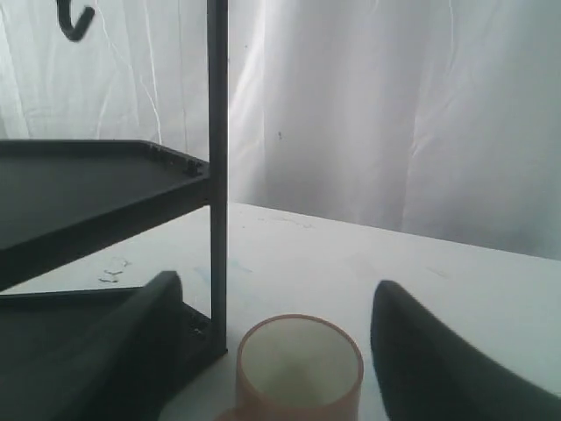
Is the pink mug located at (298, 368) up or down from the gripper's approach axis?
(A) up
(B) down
B

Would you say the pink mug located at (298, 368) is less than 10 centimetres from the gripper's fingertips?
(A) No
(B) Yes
A

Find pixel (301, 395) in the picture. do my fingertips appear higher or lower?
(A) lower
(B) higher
B

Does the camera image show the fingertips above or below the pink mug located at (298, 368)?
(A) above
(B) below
A

